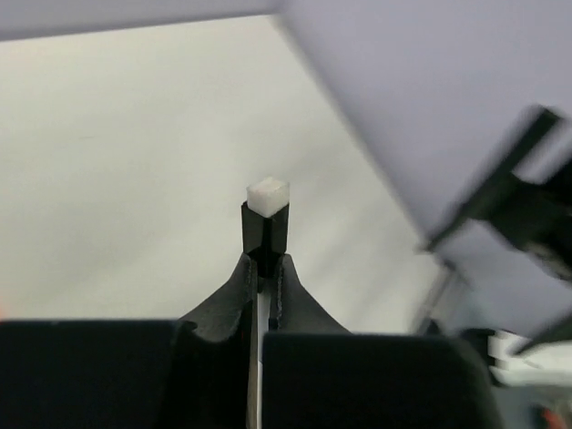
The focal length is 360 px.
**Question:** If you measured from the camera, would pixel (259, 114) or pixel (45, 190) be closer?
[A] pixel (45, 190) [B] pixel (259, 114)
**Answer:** [A]

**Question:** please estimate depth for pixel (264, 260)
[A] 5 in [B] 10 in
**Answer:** [A]

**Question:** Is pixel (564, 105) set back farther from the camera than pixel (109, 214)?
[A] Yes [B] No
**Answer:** [A]

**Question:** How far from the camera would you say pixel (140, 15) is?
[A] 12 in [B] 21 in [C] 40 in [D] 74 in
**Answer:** [B]

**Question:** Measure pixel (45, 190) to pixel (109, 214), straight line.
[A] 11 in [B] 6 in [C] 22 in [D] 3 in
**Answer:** [D]

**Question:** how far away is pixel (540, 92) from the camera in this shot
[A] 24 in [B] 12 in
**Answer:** [A]

